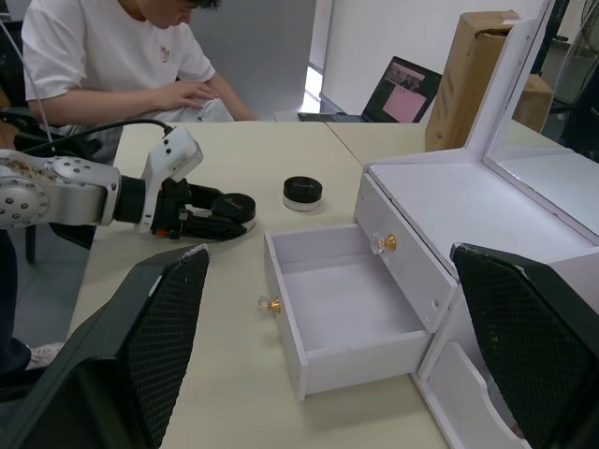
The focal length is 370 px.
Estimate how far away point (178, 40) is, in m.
0.926
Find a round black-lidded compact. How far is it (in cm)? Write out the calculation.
Pixel: (302, 192)
Endpoints: (284, 194), (322, 194)
Apparent span = 322 - 284 = 38 px
True span ≈ 5.0 cm
Depth = focal length · true span / apparent span = 370 · 5.0 / 38 = 48.7 cm
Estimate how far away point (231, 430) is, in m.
0.251
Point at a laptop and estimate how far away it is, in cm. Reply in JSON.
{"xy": [404, 94], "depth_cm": 108.5}
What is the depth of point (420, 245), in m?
0.264
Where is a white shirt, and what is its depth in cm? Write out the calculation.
Pixel: (84, 44)
Endpoints: (23, 51), (193, 35)
Apparent span = √((193 - 23)² + (51 - 35)²) = 171 px
True span ≈ 38.3 cm
Depth = focal length · true span / apparent span = 370 · 38.3 / 171 = 82.9 cm
